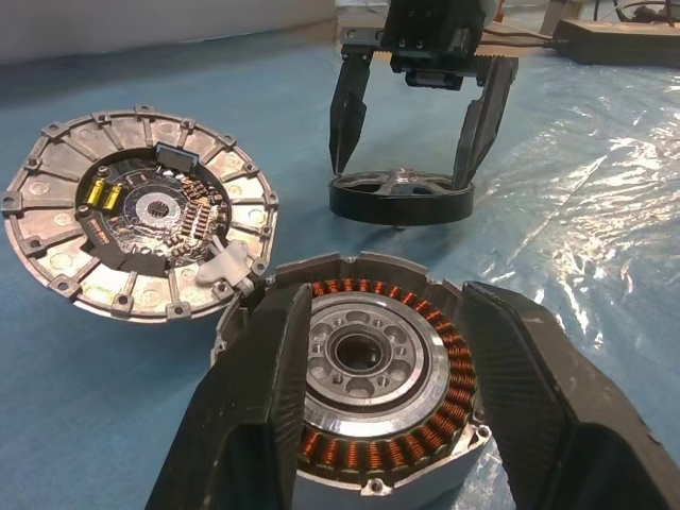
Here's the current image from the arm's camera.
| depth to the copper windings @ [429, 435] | 11.6 cm. |
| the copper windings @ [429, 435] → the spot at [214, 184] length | 12.5 cm. |
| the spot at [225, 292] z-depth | 14.4 cm. |
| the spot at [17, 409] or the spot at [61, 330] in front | The spot at [17, 409]. |
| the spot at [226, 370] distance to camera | 7.0 cm. |
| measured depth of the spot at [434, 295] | 15.9 cm. |
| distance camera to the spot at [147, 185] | 15.9 cm. |
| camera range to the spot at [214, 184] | 17.2 cm. |
